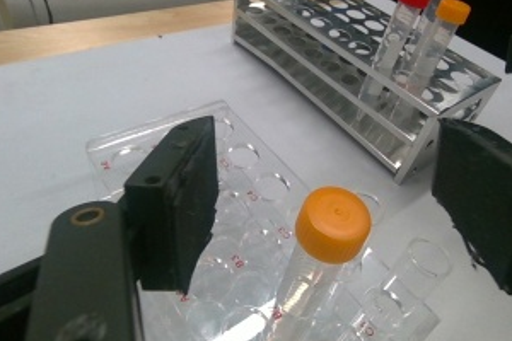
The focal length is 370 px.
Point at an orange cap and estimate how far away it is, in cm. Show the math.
Location: (335, 219)
Endpoints: (316, 258), (349, 191)
Size in the image = √((349 - 316)² + (258 - 191)²) = 75 px
True size ≈ 2.2 cm
Depth = focal length × true size / size in the image = 370 × 2.2 / 75 = 10.9 cm
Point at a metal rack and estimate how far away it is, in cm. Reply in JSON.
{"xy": [309, 28], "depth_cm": 31.4}
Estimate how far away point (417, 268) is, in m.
0.119
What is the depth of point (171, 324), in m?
0.127
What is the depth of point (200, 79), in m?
0.355
